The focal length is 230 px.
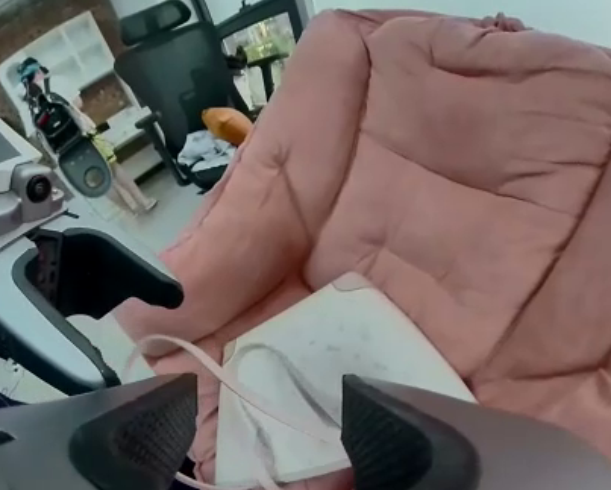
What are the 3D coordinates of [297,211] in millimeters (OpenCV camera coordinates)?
(-14, -64, 440)

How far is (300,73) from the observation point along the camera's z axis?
0.364m

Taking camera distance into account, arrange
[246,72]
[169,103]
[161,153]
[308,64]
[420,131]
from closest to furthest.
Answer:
[420,131], [308,64], [161,153], [169,103], [246,72]

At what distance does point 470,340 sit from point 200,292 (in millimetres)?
426

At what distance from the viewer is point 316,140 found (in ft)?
1.277

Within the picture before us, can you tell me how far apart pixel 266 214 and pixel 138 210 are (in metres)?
2.124

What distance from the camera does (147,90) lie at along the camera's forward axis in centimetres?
83.9

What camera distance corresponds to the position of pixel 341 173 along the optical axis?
42.0 centimetres

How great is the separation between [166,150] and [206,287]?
30.43 inches

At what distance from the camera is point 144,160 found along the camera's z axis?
235.0 cm

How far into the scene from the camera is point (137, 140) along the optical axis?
2.178m

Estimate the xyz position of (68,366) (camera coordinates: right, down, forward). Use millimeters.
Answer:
(-103, 53, 62)

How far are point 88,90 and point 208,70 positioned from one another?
1.905 metres

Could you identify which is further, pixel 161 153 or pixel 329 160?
pixel 161 153

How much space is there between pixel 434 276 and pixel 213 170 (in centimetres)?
79.9

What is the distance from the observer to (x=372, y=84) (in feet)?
1.169

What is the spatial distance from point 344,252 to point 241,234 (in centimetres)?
19.3

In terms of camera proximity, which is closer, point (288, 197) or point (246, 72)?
point (288, 197)

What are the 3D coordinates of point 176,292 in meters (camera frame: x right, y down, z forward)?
(-0.096, 0.035, 0.154)

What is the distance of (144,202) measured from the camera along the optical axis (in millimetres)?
1897

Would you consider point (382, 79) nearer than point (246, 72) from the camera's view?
Yes

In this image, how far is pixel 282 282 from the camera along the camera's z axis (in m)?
0.476

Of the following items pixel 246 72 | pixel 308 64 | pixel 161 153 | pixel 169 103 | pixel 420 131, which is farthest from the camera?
pixel 246 72
